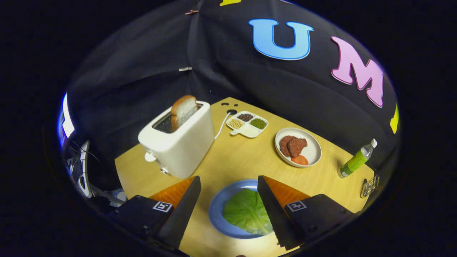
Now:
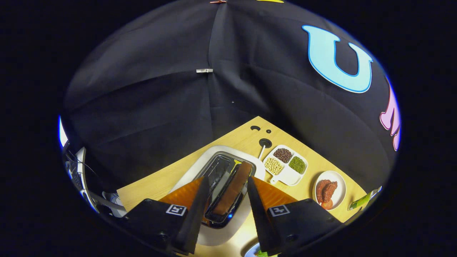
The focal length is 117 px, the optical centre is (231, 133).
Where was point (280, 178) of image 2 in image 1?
[240, 131]
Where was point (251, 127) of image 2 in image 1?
[221, 104]
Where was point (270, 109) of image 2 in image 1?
[239, 90]
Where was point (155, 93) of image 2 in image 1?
[149, 89]
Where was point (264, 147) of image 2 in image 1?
[229, 113]
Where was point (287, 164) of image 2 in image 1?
[248, 122]
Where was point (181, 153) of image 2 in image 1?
hidden
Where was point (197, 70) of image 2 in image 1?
[179, 69]
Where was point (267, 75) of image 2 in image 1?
[230, 65]
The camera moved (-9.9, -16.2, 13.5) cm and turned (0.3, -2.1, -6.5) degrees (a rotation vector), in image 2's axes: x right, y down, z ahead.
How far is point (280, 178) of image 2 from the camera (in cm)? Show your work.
In image 1: (240, 131)
Lens distortion: too large to triangulate
Depth by eye ≈ 31.5 cm
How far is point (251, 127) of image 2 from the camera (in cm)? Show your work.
In image 1: (221, 104)
Lens distortion: too large to triangulate
Depth by eye ≈ 52.6 cm
